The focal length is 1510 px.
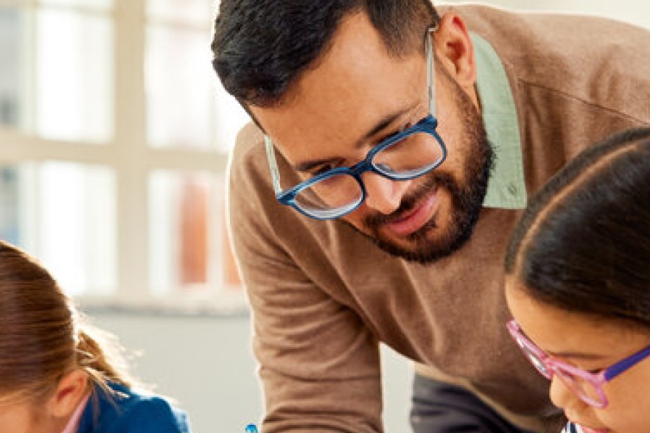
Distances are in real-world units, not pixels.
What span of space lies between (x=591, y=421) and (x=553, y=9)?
4.79 meters

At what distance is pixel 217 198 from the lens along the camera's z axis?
5.24 metres

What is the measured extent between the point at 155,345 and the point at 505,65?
10.7ft

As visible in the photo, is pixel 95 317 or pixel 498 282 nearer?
pixel 498 282

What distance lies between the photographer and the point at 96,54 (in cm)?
501

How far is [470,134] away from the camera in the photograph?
1.58 meters

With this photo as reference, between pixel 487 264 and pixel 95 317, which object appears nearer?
pixel 487 264

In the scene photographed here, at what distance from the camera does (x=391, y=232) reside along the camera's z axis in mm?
1565

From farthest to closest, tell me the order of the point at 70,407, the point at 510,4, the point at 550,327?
1. the point at 510,4
2. the point at 70,407
3. the point at 550,327

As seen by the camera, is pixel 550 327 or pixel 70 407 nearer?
pixel 550 327

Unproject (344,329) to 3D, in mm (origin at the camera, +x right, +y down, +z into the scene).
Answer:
(24, 140, 1866)

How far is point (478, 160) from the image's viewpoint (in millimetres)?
1603

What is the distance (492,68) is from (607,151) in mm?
532

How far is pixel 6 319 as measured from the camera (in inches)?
63.0

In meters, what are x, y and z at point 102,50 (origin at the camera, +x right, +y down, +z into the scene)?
(-0.73, -0.55, 5.01)

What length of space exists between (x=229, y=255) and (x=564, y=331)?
13.9 feet

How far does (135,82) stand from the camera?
16.3 ft

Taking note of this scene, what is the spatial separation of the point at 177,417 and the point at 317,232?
0.27 meters

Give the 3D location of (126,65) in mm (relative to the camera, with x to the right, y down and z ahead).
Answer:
(-647, -493, 4959)

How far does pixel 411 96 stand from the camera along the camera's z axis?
1.47 metres

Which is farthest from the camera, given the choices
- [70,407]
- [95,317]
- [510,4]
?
[510,4]

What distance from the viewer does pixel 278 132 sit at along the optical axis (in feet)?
4.85

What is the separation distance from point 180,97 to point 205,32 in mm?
252
